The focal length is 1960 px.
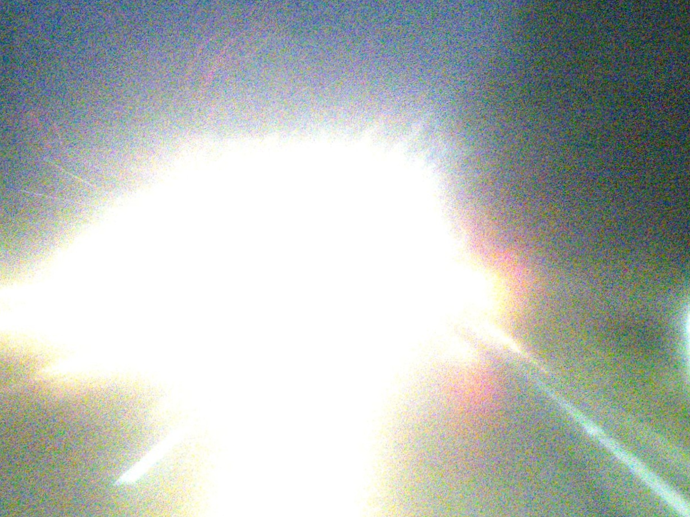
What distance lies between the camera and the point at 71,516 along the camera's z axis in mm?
11083

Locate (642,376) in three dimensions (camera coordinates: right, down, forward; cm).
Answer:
(283, 111, 1858)

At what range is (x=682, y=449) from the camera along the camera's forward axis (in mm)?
14346

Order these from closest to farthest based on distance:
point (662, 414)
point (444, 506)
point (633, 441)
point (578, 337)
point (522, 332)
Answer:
1. point (444, 506)
2. point (633, 441)
3. point (662, 414)
4. point (578, 337)
5. point (522, 332)

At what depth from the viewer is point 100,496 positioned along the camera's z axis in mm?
11672

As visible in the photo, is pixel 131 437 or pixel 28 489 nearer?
pixel 28 489

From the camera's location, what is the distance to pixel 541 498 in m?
11.9

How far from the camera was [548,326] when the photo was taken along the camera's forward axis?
96.9 feet

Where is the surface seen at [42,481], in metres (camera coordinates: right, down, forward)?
(-1.98, 1.45, 12.92)

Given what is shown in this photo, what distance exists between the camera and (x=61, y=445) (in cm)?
1568

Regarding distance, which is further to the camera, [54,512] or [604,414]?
[604,414]

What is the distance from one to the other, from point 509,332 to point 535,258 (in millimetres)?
1173

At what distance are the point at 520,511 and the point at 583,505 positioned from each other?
578mm

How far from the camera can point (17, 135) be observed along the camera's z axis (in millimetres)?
42764

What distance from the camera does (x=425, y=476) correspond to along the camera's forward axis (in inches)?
507

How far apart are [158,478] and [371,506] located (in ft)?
8.32

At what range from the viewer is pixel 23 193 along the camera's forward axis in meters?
42.9

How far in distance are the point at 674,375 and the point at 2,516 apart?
7117 mm

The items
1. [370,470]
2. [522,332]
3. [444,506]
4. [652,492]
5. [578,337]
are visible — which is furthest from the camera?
[522,332]

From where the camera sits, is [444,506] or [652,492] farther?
[652,492]

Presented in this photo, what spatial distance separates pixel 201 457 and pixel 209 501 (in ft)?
7.79

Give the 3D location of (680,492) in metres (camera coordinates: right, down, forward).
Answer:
(2.10, 1.46, 12.19)

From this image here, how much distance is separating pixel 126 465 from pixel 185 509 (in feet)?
7.98
